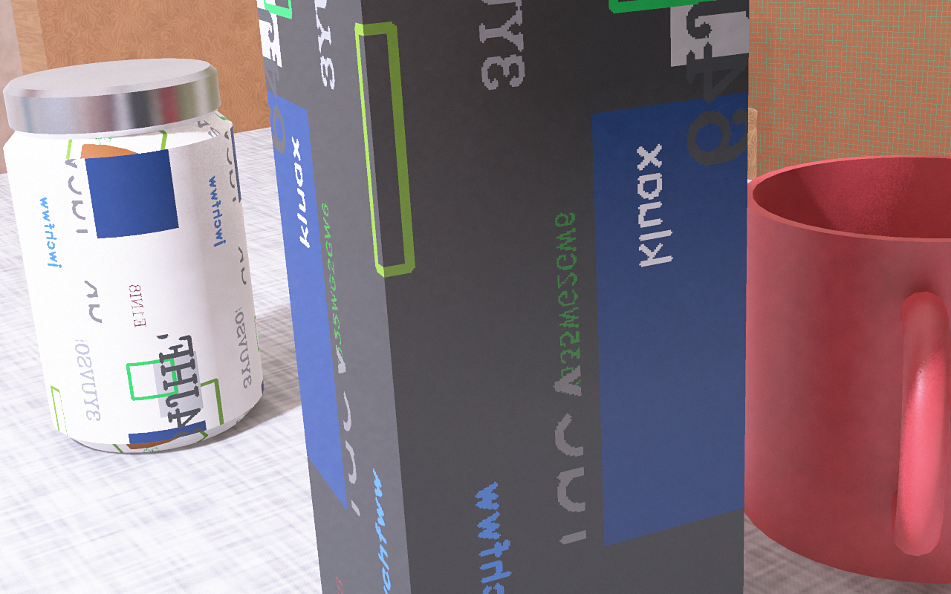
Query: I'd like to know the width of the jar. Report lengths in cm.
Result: about 7.0 cm
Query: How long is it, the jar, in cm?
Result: about 12.9 cm
